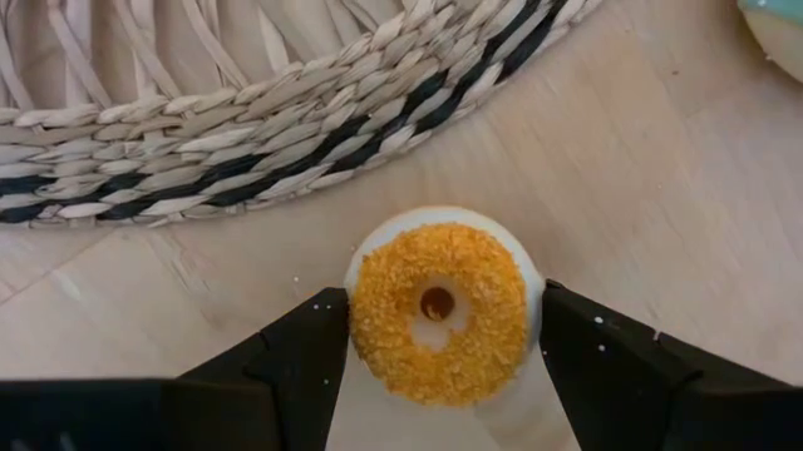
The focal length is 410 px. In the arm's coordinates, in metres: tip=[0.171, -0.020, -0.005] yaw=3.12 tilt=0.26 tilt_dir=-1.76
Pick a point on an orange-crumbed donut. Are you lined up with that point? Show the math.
Orange-crumbed donut: at (438, 312)
Going straight down, the gripper lands at: (443, 297)
Gap right in the picture ≈ -0.003 m
Gap up in the picture ≈ 0.000 m
Picture right, in the arm's axes = (cos(yaw), sin(yaw)) = (cos(3.12), sin(3.12)) = (-1.000, 0.022)
Picture up, in the arm's axes = (-sin(yaw), cos(yaw)) = (-0.022, -1.000)
Move = gap right × picture right + gap up × picture up = -0.003 × (-1.000, 0.022) + 0.000 × (-0.022, -1.000) = (0.003, 0.000) m
New position = tip + move = (0.171, -0.020) + (0.003, 0.000) = (0.174, -0.020) m
Length of the move = √(0.003² + 0.000²) = 0.003 m
Lined up (within 0.02 m)? 0.003 < 0.02, so yes
